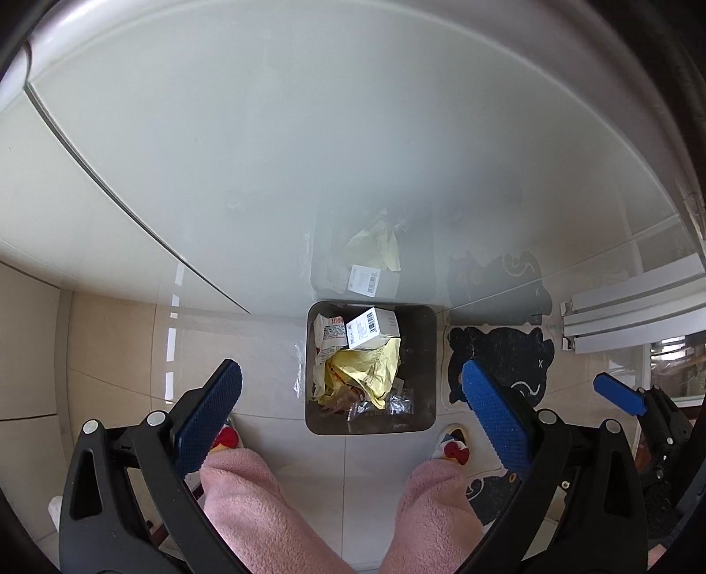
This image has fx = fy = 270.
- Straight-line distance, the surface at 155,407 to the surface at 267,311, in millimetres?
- 504 millimetres
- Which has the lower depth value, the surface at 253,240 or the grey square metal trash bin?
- the surface at 253,240
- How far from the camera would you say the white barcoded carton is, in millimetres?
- 398 millimetres
